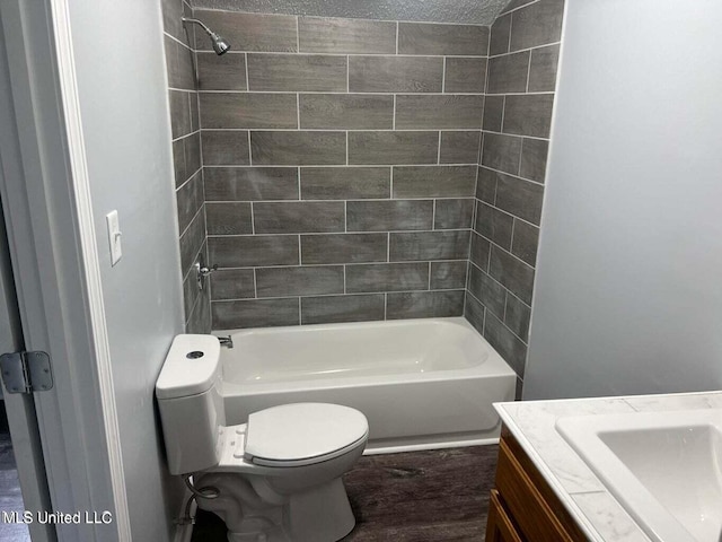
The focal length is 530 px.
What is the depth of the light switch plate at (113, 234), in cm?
123.5
